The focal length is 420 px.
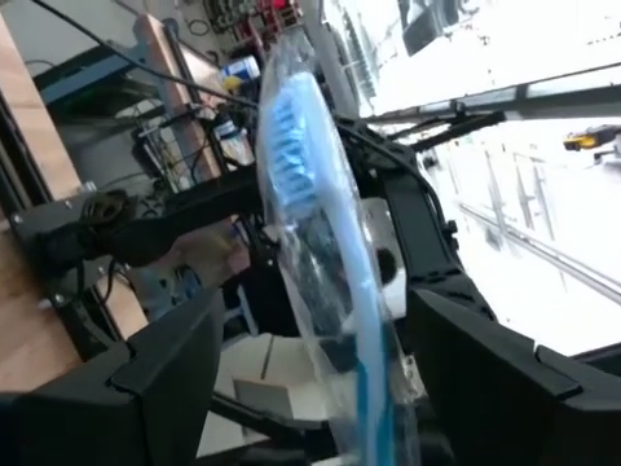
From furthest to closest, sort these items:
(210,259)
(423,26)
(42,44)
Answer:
(423,26) → (42,44) → (210,259)

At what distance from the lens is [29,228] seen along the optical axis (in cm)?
48.5

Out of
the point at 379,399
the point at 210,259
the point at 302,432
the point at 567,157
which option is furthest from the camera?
the point at 567,157

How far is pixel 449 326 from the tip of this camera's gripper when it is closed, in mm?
36

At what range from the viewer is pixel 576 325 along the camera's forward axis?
3074 mm

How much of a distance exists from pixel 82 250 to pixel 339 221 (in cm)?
49.1

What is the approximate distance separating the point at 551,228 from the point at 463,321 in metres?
3.896

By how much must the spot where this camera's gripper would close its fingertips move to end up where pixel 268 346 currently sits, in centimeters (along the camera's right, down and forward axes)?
(-43.9, 114.1, 415.8)

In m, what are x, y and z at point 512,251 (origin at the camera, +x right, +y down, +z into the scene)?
(1.826, 0.172, 3.953)

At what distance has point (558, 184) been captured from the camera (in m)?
3.335

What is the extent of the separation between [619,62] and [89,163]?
2135 mm

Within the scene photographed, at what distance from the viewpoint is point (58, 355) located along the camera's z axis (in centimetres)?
49.3

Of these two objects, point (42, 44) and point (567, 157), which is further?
point (567, 157)

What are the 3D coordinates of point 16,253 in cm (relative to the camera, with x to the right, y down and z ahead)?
(-36.1, 2.5, 48.2)

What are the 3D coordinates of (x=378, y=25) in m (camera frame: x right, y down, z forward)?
(0.786, -2.439, 5.005)

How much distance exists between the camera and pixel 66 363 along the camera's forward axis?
0.503 meters

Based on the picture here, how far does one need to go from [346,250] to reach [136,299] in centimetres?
68.0

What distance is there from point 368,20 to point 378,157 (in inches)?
206.27

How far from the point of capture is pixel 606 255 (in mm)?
2930

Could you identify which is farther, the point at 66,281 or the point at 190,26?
the point at 190,26

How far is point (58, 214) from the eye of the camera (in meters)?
0.541

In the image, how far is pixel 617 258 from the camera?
9.322 ft

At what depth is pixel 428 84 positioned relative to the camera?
4061mm

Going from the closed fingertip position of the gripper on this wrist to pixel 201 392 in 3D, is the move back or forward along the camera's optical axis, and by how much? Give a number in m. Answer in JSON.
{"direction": "back", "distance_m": 0.026}

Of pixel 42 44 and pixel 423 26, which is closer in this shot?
pixel 42 44

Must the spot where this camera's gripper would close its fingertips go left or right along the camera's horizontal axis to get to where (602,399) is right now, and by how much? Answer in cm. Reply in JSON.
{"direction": "right", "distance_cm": 3.6}

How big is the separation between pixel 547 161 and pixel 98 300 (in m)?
3.577
